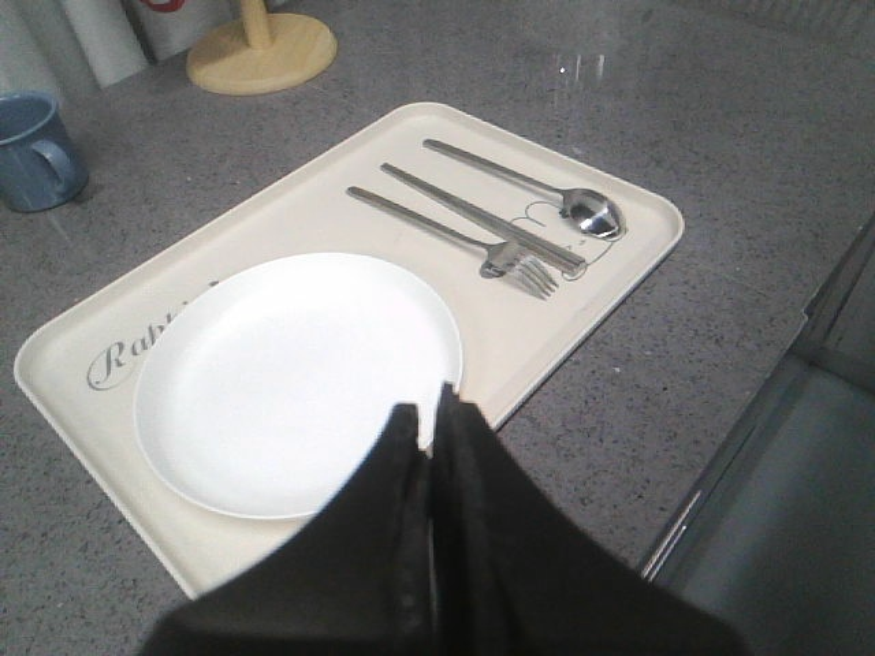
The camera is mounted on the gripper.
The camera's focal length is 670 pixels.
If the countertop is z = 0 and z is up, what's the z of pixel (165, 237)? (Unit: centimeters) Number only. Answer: 0.0
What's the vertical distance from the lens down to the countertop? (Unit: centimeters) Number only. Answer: 31.2
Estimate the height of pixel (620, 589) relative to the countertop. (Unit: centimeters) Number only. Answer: 24.4
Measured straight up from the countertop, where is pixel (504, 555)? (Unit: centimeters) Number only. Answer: 24.2
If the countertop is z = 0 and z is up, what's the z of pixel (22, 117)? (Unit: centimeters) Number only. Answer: 5.8
